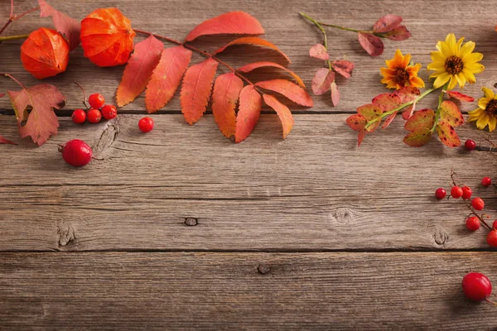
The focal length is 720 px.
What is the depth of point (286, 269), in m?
0.492
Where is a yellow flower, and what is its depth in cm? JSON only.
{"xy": [455, 63], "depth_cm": 54.4}
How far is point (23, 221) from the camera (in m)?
0.504
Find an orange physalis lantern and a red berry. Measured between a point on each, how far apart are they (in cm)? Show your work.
Orange physalis lantern: at (107, 37), depth ~ 53.5 cm
Red berry: at (76, 152), depth ~ 51.5 cm
Gap in the image plane ~ 8.8 cm
Depth gap = 53.5 - 51.5 = 2.0 cm
Total distance = sqrt(gap in the image plane**2 + depth gap**2) = sqrt(8.8**2 + 2.0**2) = 9.0 cm
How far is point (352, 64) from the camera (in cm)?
56.4
